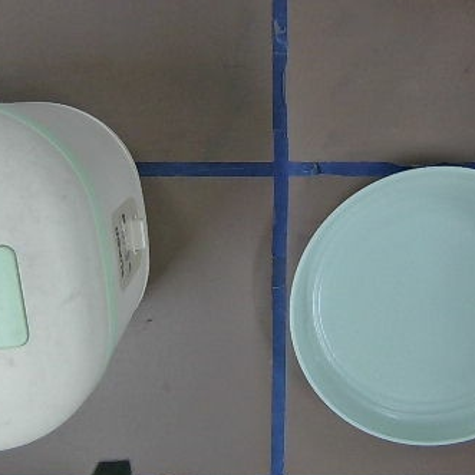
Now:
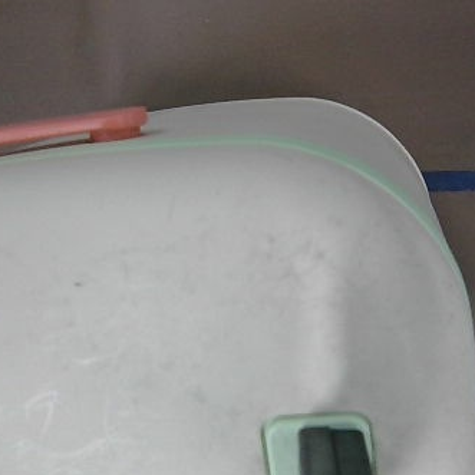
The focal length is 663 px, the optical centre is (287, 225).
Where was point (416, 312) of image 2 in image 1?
[40, 190]
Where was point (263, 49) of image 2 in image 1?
[30, 72]
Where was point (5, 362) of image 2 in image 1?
out of view
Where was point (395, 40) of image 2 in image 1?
[121, 70]
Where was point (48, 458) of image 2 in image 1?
out of view
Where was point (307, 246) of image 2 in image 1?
out of view
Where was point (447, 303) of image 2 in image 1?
[60, 188]
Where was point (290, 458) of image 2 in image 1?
out of view
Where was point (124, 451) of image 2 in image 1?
out of view
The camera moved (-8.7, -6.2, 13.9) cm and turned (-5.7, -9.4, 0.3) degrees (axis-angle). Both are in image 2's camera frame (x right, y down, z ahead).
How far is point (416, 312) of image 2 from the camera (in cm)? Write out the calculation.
Same point in image 1: (40, 190)
Lens distortion: small
With the camera's turn undone = (40, 190) rotated by (5.7, 9.4, -0.3) degrees = (156, 127)
Shift in x = 156 - 416 = -260 px
Pixels from centre = 156 - 287 = -131 px
Depth = (focal length * move right - pixels from centre * move ahead) / shift = (663 * (-8.7) - (-131) * 13.9) / (-260) = (-5768.1 - (-1820.9)) / (-260) = -3947.2 / (-260) = 15.2 cm
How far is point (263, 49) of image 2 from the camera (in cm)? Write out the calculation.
Same point in image 1: (30, 72)
Lens distortion: small
With the camera's turn undone = (30, 72) rotated by (5.7, 9.4, -0.3) degrees = (143, 11)
Shift in x = 143 - 263 = -120 px
Pixels from centre = 143 - 287 = -144 px
Depth = (focal length * move right - pixels from centre * move ahead) / shift = (663 * (-8.7) - (-144) * 13.9) / (-120) = (-5768.1 - (-2001.6)) / (-120) = -3766.5 / (-120) = 31.4 cm
